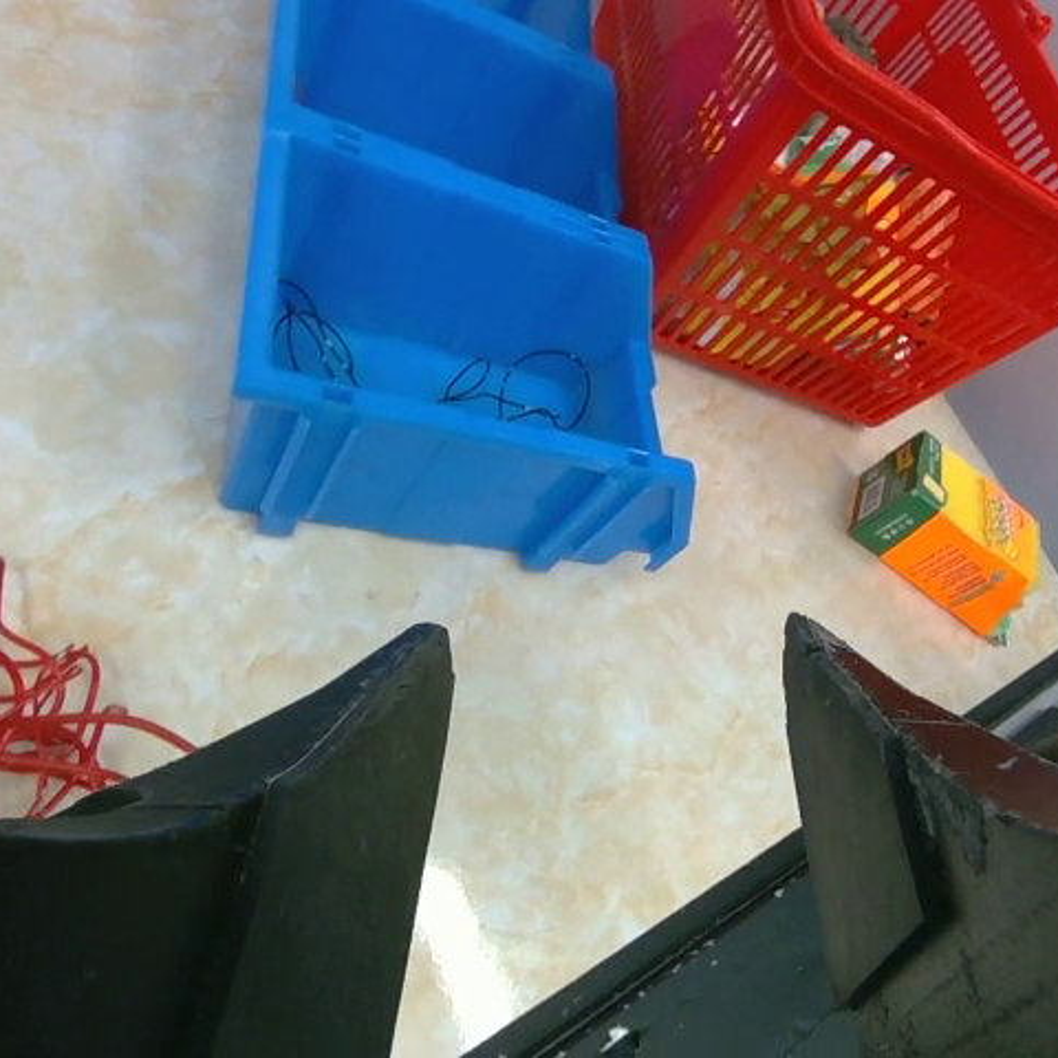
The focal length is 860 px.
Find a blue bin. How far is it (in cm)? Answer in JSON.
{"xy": [444, 373], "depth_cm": 49.8}
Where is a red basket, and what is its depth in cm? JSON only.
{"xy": [869, 230], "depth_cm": 50.9}
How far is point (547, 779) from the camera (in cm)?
41.6
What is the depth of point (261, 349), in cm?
31.4
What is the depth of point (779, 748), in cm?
50.1
